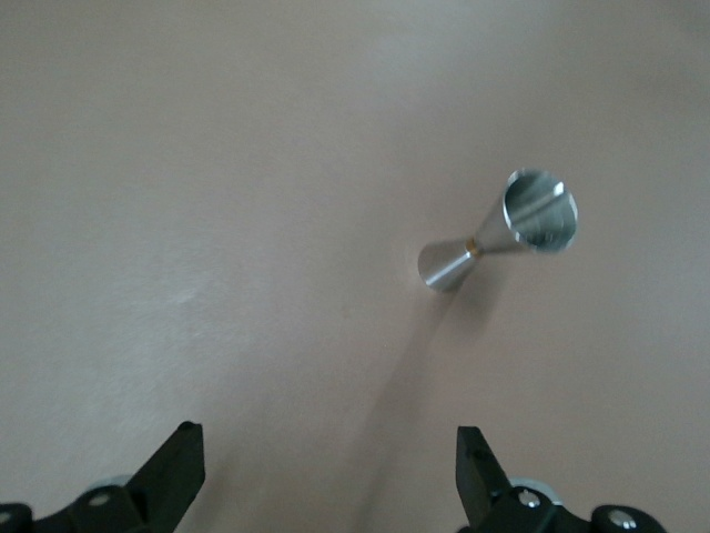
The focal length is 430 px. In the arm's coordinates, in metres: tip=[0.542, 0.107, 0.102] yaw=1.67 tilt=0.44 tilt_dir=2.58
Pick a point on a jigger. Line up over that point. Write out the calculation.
Jigger: pixel (534, 217)
Going straight down, the gripper lands at: (294, 415)
Error right in the picture ≈ 0.131 m
Error up in the picture ≈ 0.114 m
Picture right, in the arm's axes = (cos(yaw), sin(yaw)) = (cos(1.67), sin(1.67)) = (-0.099, 0.995)
Picture up, in the arm's axes = (-sin(yaw), cos(yaw)) = (-0.995, -0.099)
Move = error right × picture right + error up × picture up = 0.131 × (-0.099, 0.995) + 0.114 × (-0.995, -0.099) = (-0.126, 0.119) m
Target = tip + move = (0.542, 0.107) + (-0.126, 0.119) = (0.416, 0.226) m
Length of the move = √((-0.126)² + 0.119²) = 0.173 m
Lined up to begin with (within 0.02 m)? 0.173 ≥ 0.02, so no
